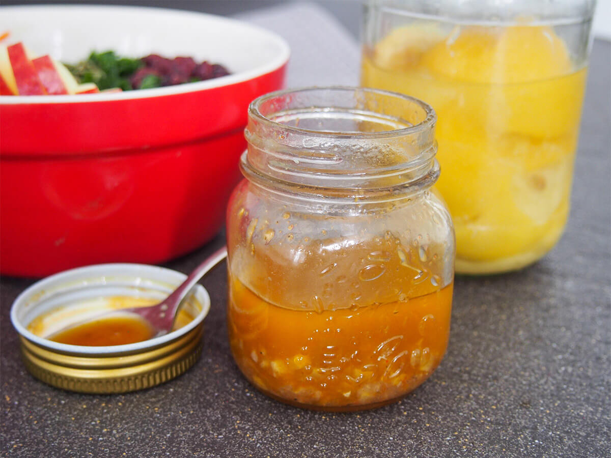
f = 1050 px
Estimate the camera's range to the metal spoon seen at [174, 299]. Reply in plain English.

34.1 cm from the camera.

Give the 3D distance separating the jar lid with dressing seen at [106, 344] and the glass mason jar seen at [339, 248]. Reply in plain English.

Straight line: 8.4 cm.

How far does the jar lid with dressing seen at [106, 344] lie from the point of view of this shot? Reply in plain English.

About 32.9 cm.

distance from camera to the sliced apple seen at [24, 71]? Reply in plain English.

35.4 cm, roughly.

distance from the metal spoon seen at [174, 299] to the sliced apple seen at [24, 71]? Reply in plain English.

approx 9.4 cm

How far is point [547, 153] away from point [465, 230]? Reply in plain English.

It's about 4.0 cm.

